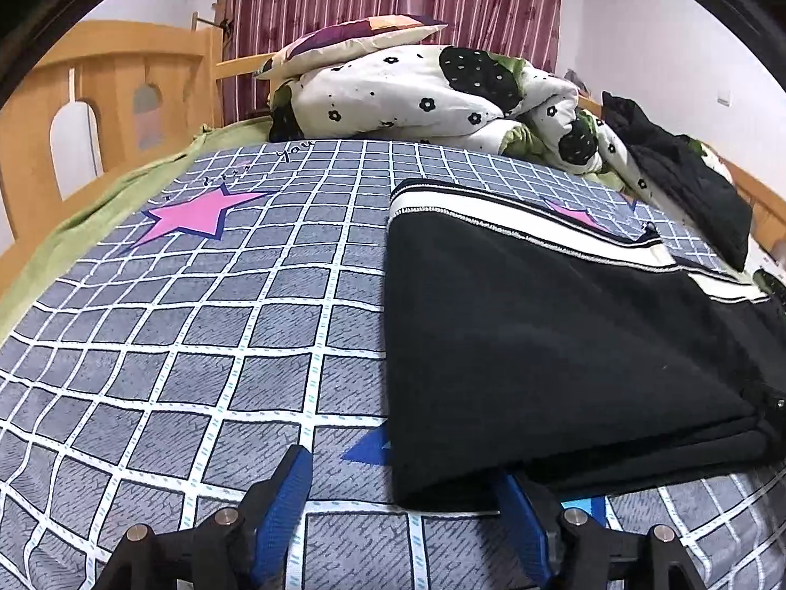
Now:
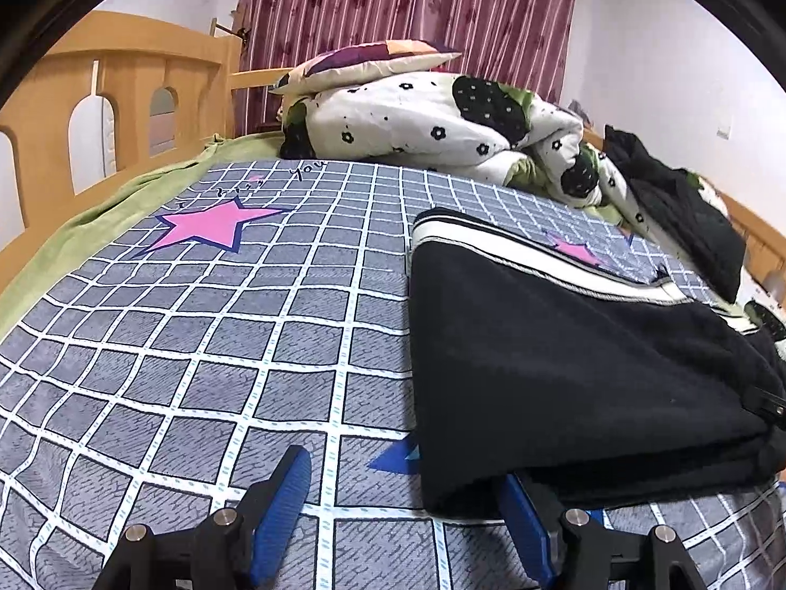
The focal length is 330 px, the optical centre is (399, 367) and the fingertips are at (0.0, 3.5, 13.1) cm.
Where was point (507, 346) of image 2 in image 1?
[486, 317]
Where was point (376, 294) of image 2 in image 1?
[359, 269]
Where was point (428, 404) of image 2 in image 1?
[403, 389]
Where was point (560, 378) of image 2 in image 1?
[542, 350]
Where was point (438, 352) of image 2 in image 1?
[417, 327]
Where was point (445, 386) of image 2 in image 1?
[423, 365]
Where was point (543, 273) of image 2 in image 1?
[523, 234]
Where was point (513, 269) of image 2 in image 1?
[491, 231]
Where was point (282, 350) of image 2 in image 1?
[258, 335]
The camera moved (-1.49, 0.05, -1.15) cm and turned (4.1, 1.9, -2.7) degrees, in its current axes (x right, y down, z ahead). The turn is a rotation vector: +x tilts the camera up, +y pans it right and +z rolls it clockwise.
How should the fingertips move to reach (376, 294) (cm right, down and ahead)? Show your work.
In image 1: (359, 269)
Lens distortion: small
Corrected for the turn = (359, 269) rotated by (-4.1, -1.9, 2.7) degrees = (353, 292)
Shift in x = 353 − 376 = -23 px
Pixels from centre = 353 − 399 = -46 px
Depth = (focal length × move right − pixels from centre × move ahead) ÷ shift = (330 × (-1.49) − (-46) × (-1.15)) ÷ (-23) = (-491.7 − 52.9) ÷ (-23) = -544.6 ÷ (-23) = 23.7 cm
Right of the camera ≈ -1.7 cm
Down from the camera ≈ -5.4 cm
Offset = (right, down, depth) − fingertips = (-1.7, -5.4, 23.7) − (0.0, 3.5, 13.1) = (-1.7, -8.9, 10.6) cm
Between the fingers? no
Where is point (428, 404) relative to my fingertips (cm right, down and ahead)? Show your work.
In image 1: (403, 389)
Lens distortion: small
Corrected for the turn = (403, 389) rotated by (-4.1, -1.9, 2.7) degrees = (390, 413)
Shift in x = 390 − 428 = -38 px
Pixels from centre = 390 − 399 = -9 px
Depth = (focal length × move right − pixels from centre × move ahead) ÷ shift = (330 × (-1.49) − (-9) × (-1.15)) ÷ (-38) = (-491.7 − 10.35) ÷ (-38) = -502.05 ÷ (-38) = 13.2 cm
Right of the camera = (x − centre x) × depth ÷ focal length = (428 − 399) × 13.2 ÷ 330 = 1.2 cm
Down from the camera = (y − centre y) × depth ÷ focal length = (404 − 367) × 13.2 ÷ 330 = 1.5 cm
Offset = (right, down, depth) − fingertips = (1.2, 1.5, 13.2) − (0.0, 3.5, 13.1) = (1.2, -2.0, 0.1) cm
Between the fingers? no
